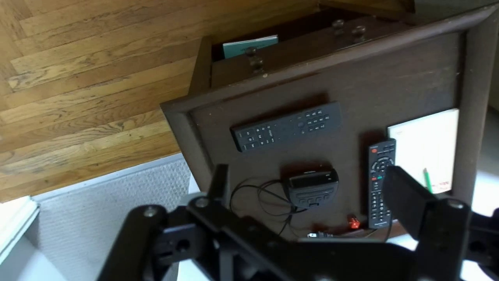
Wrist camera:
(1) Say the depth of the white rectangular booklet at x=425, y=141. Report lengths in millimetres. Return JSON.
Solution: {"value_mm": 528}
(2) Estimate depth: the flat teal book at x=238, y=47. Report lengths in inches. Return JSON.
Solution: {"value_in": 32.8}
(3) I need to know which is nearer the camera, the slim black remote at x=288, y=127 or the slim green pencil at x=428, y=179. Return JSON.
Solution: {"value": "slim black remote"}
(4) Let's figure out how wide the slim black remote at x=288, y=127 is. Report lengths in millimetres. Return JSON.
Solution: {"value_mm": 46}
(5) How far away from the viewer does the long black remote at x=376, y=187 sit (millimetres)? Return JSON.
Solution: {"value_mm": 548}
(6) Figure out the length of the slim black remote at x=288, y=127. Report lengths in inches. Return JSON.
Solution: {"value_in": 6.9}
